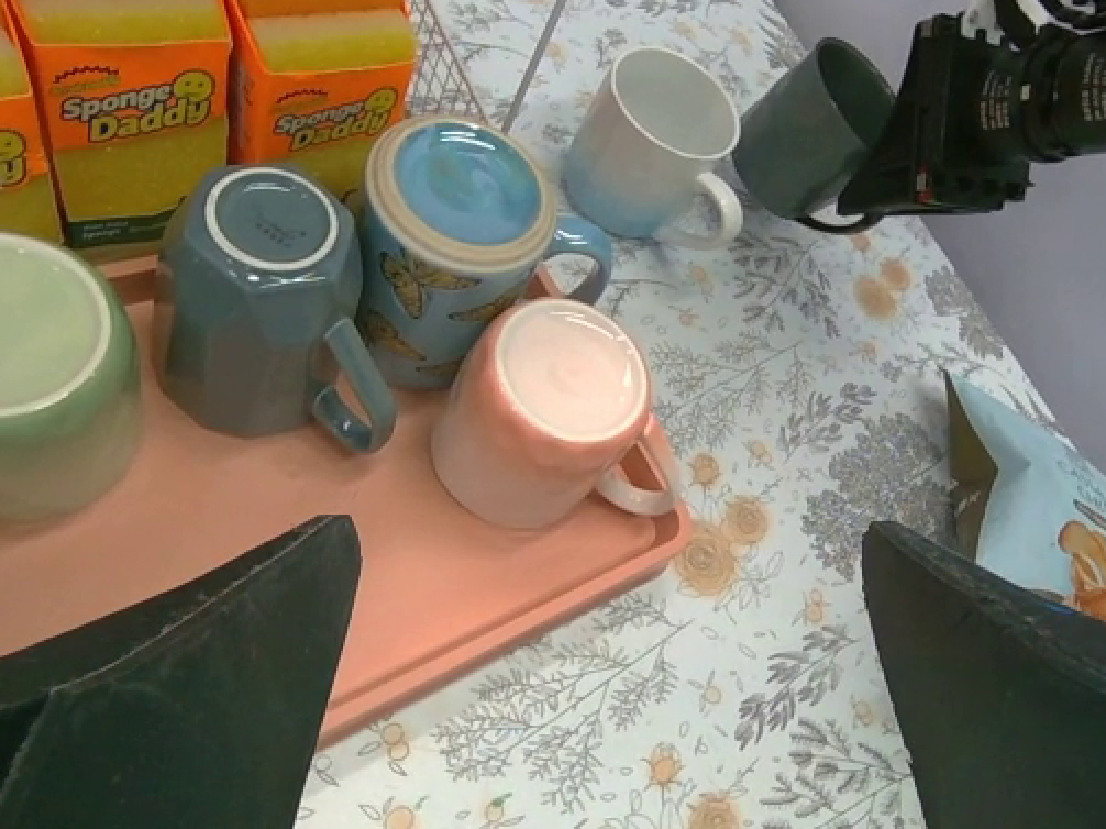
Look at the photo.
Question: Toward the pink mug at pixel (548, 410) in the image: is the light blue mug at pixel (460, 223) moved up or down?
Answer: down

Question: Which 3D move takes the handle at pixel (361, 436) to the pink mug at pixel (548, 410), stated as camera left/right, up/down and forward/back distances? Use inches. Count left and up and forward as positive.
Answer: -3.4, +0.4, -0.9

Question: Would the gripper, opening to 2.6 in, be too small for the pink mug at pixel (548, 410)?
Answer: yes

